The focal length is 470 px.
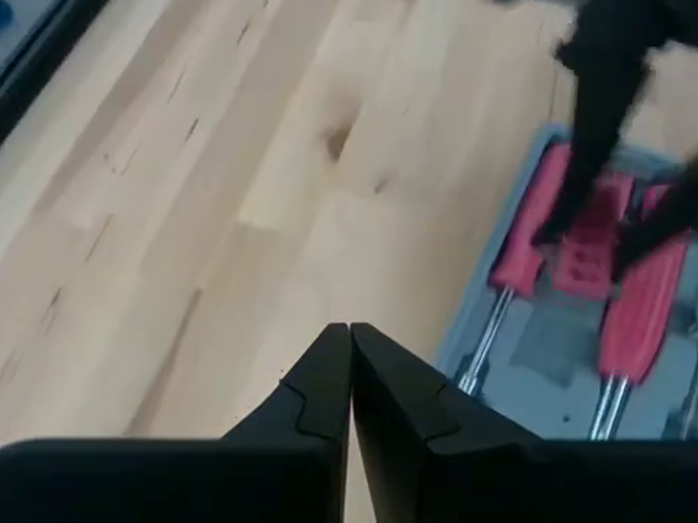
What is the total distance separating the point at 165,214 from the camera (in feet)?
0.91

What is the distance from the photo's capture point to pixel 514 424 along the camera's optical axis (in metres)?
0.07

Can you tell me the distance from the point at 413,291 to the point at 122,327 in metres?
0.16

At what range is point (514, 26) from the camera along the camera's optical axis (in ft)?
1.09

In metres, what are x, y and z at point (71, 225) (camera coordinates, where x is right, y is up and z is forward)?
(-0.172, 0.022, 0.278)

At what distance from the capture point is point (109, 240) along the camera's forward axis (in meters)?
0.27

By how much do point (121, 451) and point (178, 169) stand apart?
0.28m

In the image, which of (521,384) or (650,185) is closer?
(521,384)

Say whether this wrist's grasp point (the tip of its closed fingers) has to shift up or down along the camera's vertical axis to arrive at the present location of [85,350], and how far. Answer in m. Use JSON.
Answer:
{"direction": "down", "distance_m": 0.029}

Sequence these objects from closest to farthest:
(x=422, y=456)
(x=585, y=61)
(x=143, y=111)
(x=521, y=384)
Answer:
1. (x=422, y=456)
2. (x=585, y=61)
3. (x=521, y=384)
4. (x=143, y=111)

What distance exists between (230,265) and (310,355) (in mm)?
188

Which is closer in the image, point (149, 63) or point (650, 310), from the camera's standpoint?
point (650, 310)

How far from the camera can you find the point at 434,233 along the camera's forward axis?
0.27 meters

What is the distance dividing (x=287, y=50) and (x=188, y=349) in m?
0.22

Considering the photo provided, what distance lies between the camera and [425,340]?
24.3cm

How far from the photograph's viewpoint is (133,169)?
29.4 cm

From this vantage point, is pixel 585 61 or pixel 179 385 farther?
pixel 179 385

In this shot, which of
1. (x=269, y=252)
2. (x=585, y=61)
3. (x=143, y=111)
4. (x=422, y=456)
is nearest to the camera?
(x=422, y=456)

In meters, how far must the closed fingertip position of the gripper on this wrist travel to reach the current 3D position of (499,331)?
0.14

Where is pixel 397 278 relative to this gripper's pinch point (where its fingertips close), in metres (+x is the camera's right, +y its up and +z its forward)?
(0.025, 0.011, 0.147)

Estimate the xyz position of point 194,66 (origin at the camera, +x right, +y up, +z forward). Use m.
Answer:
(-0.111, 0.140, 0.329)

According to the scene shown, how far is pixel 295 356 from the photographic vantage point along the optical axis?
0.24m

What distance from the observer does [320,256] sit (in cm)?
26.4

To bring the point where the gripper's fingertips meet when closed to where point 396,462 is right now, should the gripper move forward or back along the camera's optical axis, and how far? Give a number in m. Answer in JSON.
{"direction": "back", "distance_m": 0.034}

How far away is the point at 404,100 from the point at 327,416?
277 mm

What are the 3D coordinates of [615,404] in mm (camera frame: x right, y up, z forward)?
(118, -64, 218)

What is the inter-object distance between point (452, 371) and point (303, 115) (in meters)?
0.18
